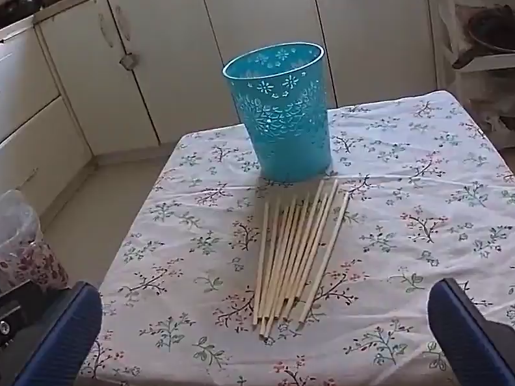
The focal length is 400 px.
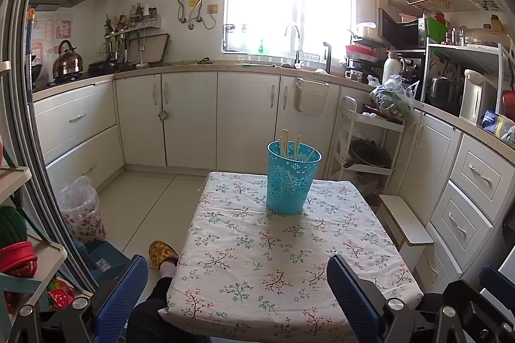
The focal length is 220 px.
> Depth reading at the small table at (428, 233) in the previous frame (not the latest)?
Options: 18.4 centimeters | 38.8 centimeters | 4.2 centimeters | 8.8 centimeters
38.8 centimeters
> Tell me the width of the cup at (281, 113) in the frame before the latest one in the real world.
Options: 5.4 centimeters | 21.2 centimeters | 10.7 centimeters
10.7 centimeters
